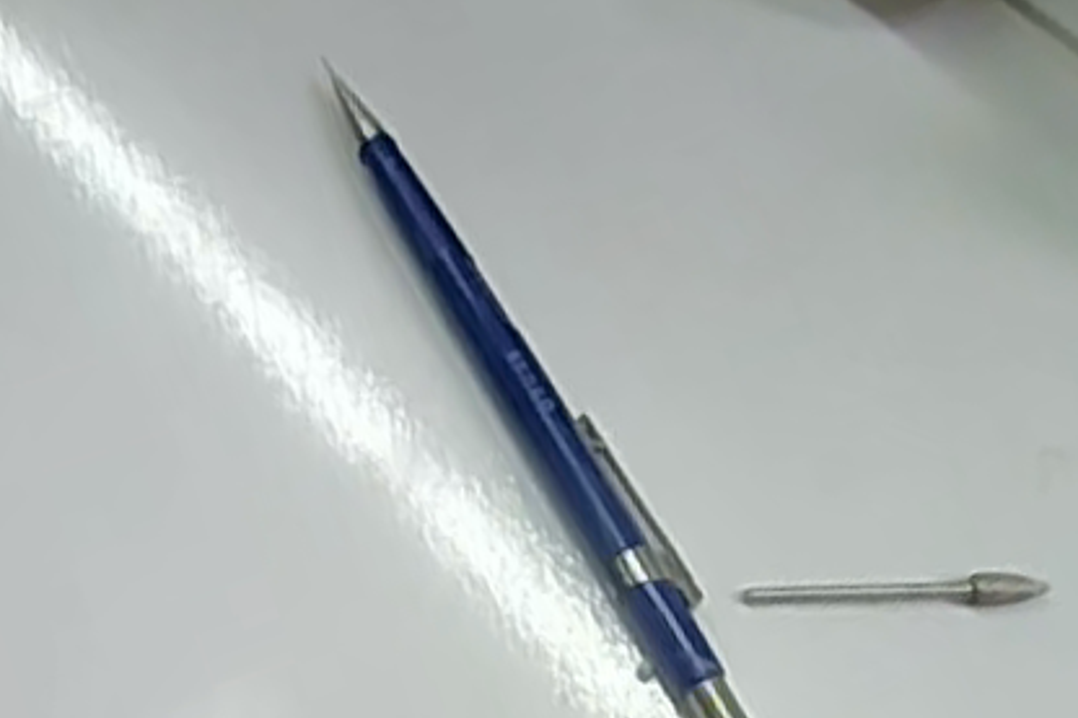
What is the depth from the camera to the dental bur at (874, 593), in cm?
24.7
